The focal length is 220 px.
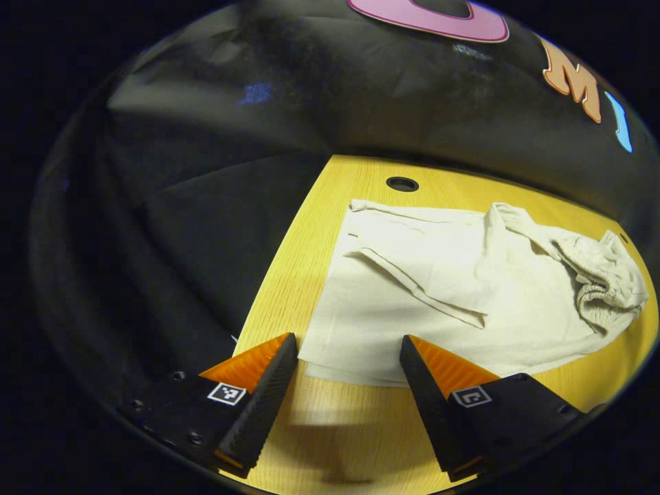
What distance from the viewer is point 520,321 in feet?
0.422

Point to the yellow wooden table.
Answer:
[352,440]

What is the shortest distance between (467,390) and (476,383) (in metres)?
0.017

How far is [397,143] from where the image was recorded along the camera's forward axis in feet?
1.157

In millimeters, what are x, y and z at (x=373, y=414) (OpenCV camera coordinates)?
(26, 130, 107)

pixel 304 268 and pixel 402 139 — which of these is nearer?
pixel 304 268

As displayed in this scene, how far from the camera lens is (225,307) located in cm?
46.2

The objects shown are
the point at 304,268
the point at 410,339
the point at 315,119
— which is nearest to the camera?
the point at 410,339

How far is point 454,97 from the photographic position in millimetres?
244

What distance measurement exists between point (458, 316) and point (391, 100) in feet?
1.219

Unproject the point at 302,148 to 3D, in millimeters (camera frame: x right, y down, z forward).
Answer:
(-56, -213, 381)

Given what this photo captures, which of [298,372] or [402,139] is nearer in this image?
[298,372]

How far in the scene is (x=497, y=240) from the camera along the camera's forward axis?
0.195m

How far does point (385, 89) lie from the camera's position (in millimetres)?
265

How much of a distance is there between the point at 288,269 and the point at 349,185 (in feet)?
0.624

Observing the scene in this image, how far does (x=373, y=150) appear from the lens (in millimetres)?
377

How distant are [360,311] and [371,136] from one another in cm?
34.7

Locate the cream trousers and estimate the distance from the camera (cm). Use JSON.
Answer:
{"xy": [462, 289], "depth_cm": 16.5}

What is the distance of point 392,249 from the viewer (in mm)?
205
